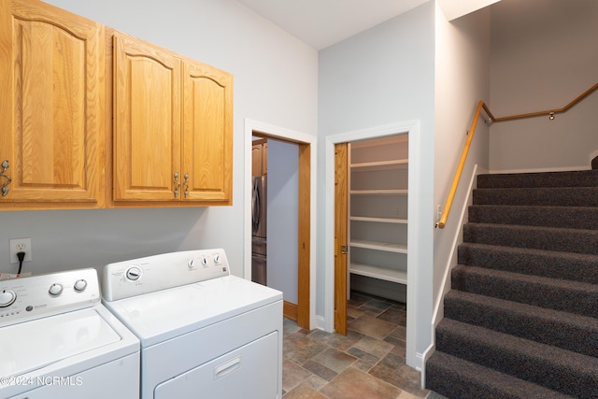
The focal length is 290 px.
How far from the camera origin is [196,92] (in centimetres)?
175

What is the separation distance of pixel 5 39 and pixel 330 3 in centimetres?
217

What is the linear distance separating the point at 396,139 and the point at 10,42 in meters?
3.74

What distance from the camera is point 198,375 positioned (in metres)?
1.29

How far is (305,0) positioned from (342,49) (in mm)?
750

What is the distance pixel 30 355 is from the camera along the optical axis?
99cm

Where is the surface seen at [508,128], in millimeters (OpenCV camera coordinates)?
(3084, -1044, 4309)

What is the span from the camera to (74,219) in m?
1.60

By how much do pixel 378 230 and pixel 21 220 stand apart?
382cm

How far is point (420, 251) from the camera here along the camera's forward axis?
2494 millimetres

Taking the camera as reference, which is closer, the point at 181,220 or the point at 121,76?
the point at 121,76

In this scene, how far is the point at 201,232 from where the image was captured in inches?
85.1

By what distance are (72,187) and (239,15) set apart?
1907mm

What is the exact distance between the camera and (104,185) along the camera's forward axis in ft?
4.55

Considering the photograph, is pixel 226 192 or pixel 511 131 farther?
pixel 511 131

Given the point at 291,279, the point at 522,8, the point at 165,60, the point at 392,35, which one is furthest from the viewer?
the point at 522,8

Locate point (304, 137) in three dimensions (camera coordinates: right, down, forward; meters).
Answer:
(0.05, -0.64, 3.05)

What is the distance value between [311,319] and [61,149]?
2.72 meters

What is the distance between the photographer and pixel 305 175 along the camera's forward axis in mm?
3178

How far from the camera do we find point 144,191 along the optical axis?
5.02 ft

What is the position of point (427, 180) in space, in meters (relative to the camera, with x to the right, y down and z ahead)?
(1.07, -0.16, 2.45)

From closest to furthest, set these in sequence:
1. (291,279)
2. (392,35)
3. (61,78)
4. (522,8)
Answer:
(61,78), (392,35), (291,279), (522,8)
